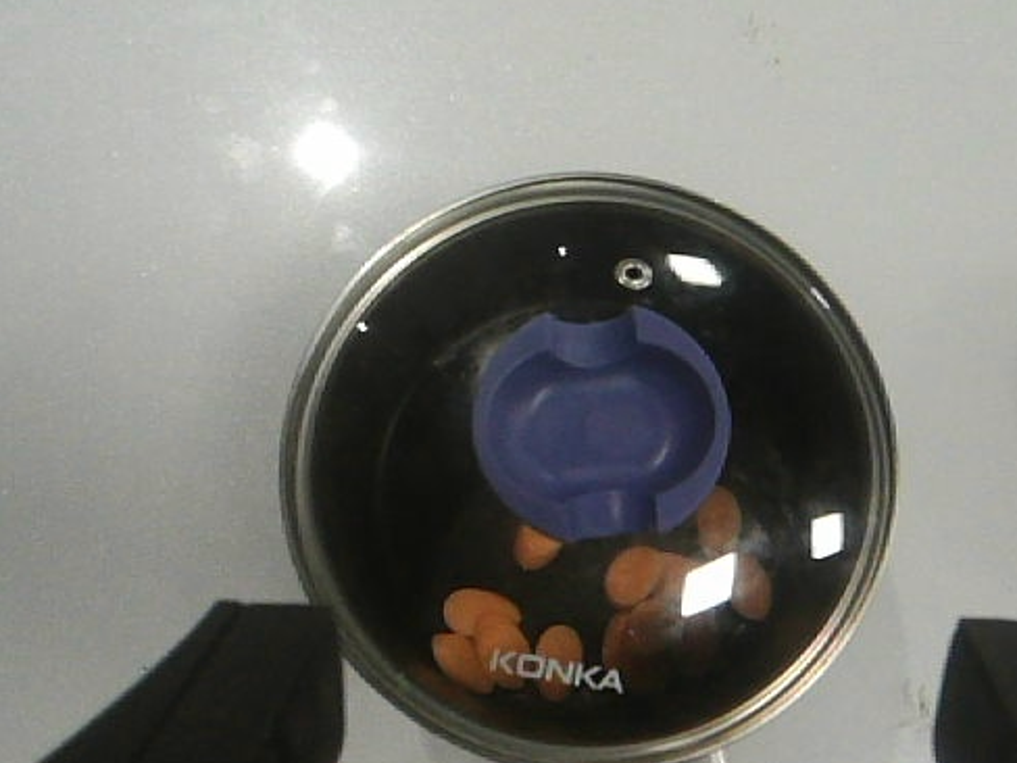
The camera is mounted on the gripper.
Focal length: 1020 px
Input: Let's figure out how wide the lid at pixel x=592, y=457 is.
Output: ~0.170 meters
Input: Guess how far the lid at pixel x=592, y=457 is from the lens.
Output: ~0.245 meters
